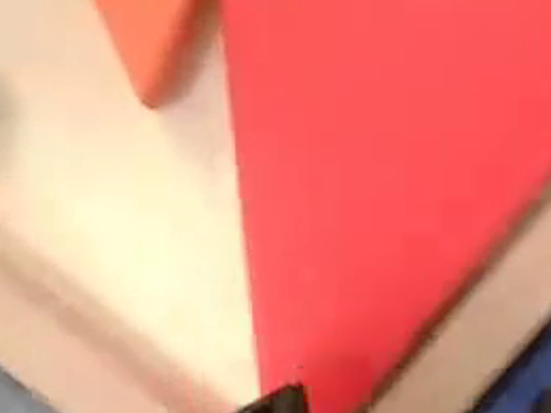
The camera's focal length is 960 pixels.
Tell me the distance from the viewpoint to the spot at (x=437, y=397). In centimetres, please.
Roughly 13.3 centimetres.
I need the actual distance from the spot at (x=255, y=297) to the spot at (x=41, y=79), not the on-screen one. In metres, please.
Roughly 0.043 metres.
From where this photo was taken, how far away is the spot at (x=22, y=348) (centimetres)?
Roughly 14.1 centimetres.
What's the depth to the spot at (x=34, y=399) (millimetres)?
Roughly 147 millimetres.
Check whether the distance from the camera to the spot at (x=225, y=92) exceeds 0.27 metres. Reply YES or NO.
NO.
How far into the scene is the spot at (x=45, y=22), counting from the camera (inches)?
Roughly 5.5 inches.
